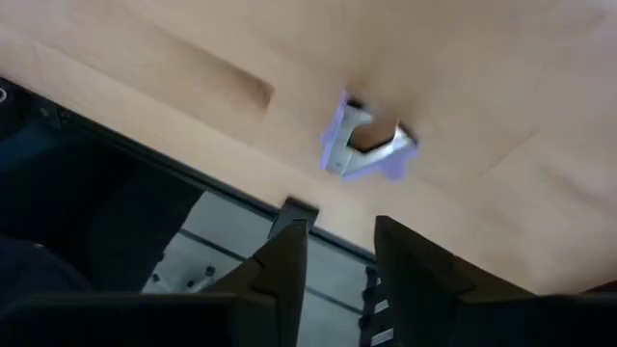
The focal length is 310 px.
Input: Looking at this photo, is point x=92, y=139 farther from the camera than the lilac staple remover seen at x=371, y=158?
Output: Yes
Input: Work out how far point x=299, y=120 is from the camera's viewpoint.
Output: 7.0 inches
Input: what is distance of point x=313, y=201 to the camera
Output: 8.8 inches
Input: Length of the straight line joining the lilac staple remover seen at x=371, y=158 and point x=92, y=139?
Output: 8.0 inches
